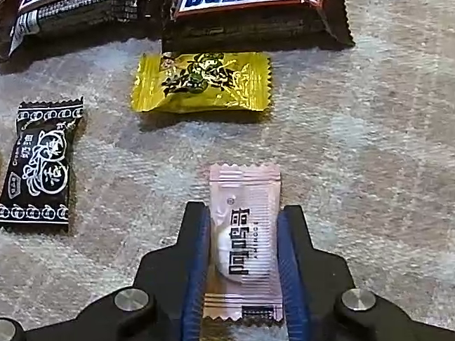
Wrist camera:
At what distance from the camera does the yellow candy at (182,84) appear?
15 cm

